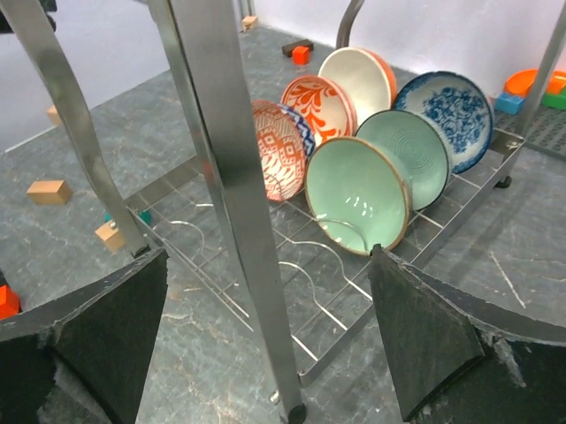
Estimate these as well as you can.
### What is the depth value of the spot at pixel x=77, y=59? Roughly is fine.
Approx. 735 mm

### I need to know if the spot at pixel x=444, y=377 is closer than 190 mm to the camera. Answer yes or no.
Yes

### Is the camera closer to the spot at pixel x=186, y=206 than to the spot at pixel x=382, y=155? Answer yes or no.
No

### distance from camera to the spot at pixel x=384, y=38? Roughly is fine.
Approx. 734 mm

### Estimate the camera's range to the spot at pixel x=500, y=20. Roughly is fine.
Approx. 582 mm

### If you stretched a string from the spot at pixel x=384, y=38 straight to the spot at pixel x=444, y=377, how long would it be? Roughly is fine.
Approx. 762 mm

